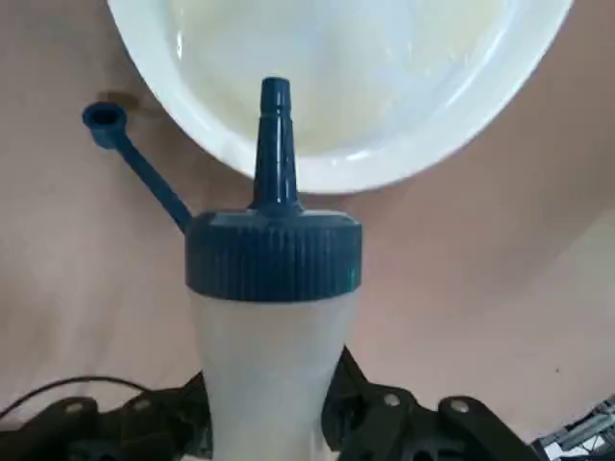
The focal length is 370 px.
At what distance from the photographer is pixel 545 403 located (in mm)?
587

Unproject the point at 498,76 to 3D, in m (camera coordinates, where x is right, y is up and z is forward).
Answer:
(0.090, 0.076, 0.177)

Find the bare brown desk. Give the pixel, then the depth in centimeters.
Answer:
[78, 270], 20.8 centimeters

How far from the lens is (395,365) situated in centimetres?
37.3

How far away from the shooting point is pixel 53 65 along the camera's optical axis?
0.15m

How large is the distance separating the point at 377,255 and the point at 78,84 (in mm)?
197

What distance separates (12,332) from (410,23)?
28.1 cm

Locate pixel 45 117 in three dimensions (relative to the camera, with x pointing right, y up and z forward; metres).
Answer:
(-0.113, 0.050, 0.157)

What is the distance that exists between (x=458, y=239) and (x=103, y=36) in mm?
245

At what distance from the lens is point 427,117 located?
18.8cm

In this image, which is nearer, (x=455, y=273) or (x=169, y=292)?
(x=169, y=292)

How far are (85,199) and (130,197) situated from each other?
2.1 cm

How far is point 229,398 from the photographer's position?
0.10m

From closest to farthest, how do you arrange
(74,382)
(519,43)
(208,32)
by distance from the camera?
(208,32) → (519,43) → (74,382)

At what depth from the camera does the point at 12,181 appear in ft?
0.56

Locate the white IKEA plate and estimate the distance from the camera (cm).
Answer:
(431, 124), 18.9 cm

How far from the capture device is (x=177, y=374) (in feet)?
0.95

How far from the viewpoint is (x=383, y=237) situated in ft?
0.83

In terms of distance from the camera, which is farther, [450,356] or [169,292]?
[450,356]

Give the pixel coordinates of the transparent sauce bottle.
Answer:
(272, 316)
